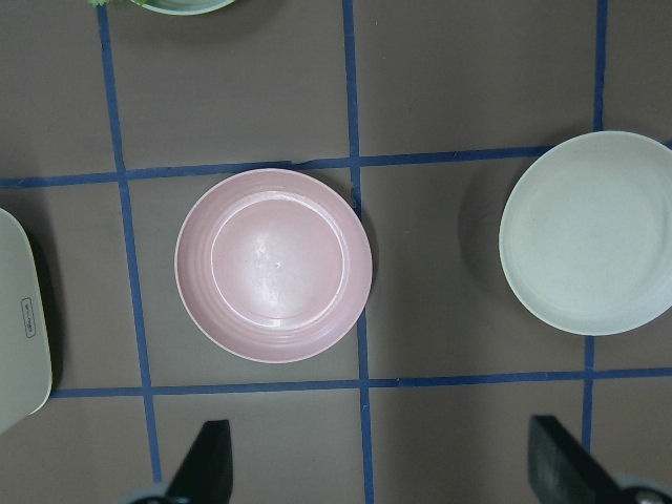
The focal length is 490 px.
> How wide must the gripper open to fit around the pale pink plate (mm)?
The physical width of the pale pink plate comes out to 204 mm.
> Could you estimate how far the pale pink plate is from the camera (mm)?
The pale pink plate lies at roughly 517 mm from the camera.
